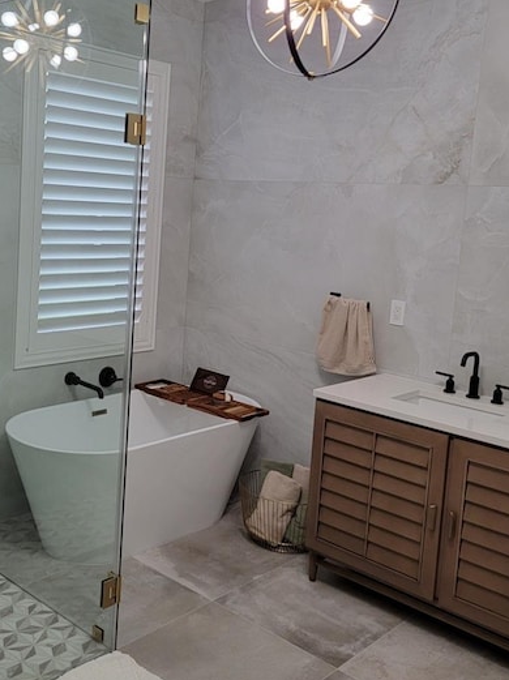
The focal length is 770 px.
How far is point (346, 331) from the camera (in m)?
3.70
